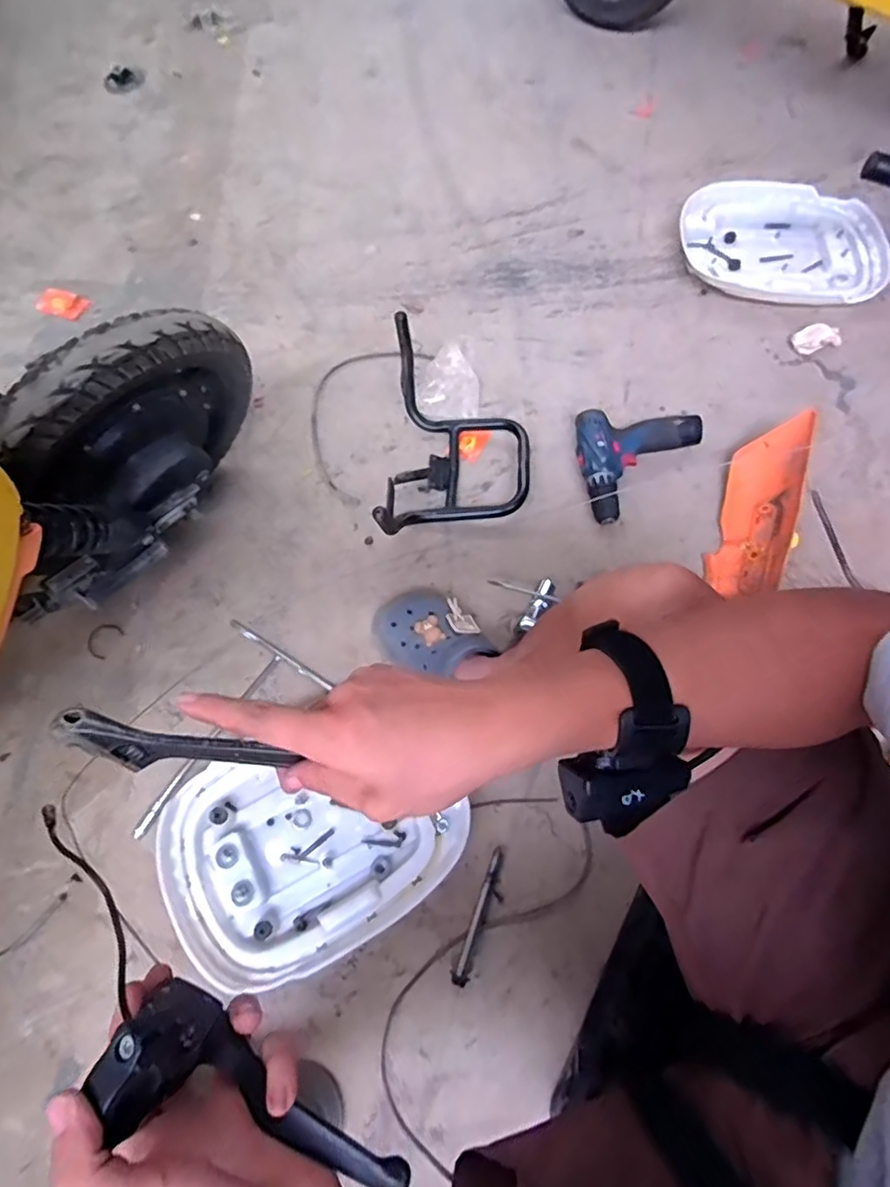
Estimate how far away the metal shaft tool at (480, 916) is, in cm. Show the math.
Edges: (503, 850), (456, 986)
Actual size across the view ≈ 17.1 cm
Size in the image = √((503 − 456)² + (986 − 850)²) = 144 px
Focal length ≈ 600 px
Depth = focal length × actual size / size in the image = 600 × 17.1 / 144 = 71.2 cm
